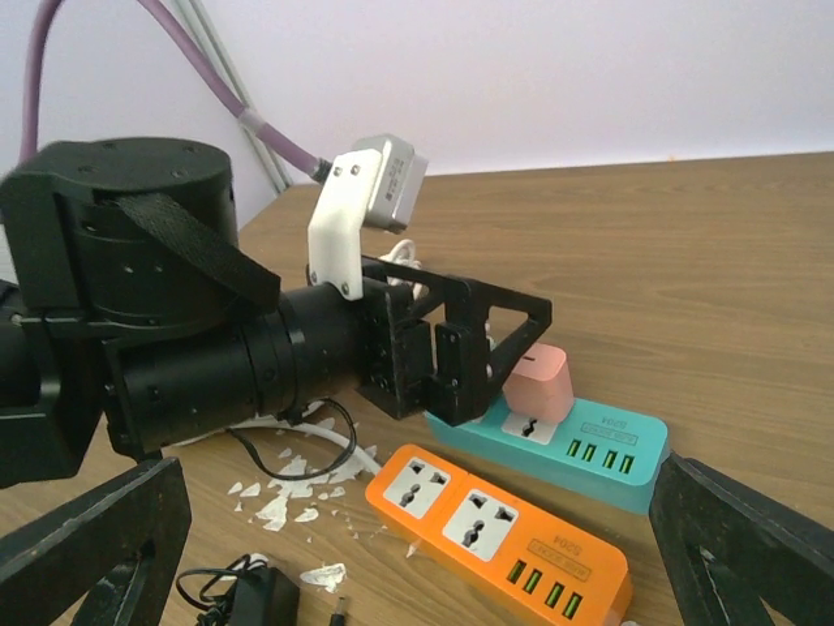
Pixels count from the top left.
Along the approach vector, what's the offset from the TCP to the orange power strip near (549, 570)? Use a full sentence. Measured along the approach axis, the fingertips are short of the orange power strip near (549, 570) by 0.102 m.
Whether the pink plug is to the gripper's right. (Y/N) Y
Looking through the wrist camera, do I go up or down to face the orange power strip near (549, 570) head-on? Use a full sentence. In this camera frame, the fingers aim at the orange power strip near (549, 570) once they move down.
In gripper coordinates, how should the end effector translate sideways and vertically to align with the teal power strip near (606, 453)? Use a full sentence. The gripper should go 0.109 m to the right and 0.132 m down.
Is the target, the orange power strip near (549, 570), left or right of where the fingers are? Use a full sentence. To center on the orange power strip near (549, 570), the arm must translate right.
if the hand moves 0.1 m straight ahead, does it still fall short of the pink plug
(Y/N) Y
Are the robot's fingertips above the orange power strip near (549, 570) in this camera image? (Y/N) Y.
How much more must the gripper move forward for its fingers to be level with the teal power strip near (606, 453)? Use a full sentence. Only counting the approach direction, the teal power strip near (606, 453) is forward of the fingertip plane by 0.160 m.
